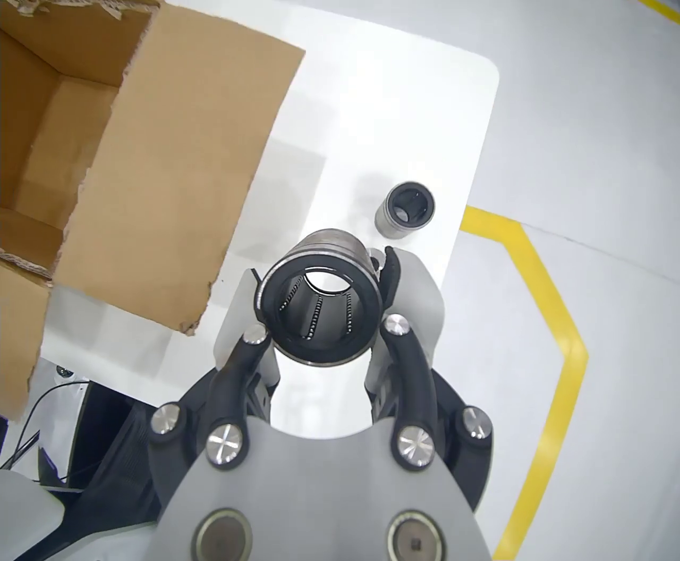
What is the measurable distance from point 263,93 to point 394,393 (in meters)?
0.21

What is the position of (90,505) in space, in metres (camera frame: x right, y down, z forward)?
(-0.540, 0.529, 0.496)

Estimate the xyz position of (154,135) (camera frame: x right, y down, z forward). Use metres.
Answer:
(-0.127, -0.098, 0.176)

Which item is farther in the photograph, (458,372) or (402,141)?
(458,372)

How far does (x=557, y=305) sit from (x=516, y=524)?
0.85 metres

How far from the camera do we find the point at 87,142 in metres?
0.33

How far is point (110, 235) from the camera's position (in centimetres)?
17.7

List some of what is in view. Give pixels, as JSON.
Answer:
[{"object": "held bearing", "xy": [322, 303]}]

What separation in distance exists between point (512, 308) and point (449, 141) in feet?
2.76

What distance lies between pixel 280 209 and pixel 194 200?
16.4 centimetres

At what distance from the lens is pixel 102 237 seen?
17.7 cm

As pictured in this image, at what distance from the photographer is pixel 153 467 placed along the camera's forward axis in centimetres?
6.1

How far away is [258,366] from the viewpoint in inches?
3.22

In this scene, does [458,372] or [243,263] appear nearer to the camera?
[243,263]

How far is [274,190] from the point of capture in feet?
1.10

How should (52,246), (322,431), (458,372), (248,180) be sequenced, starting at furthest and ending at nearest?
(458,372) → (322,431) → (52,246) → (248,180)

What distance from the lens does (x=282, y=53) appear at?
0.18 metres

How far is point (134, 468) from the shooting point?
1.879ft
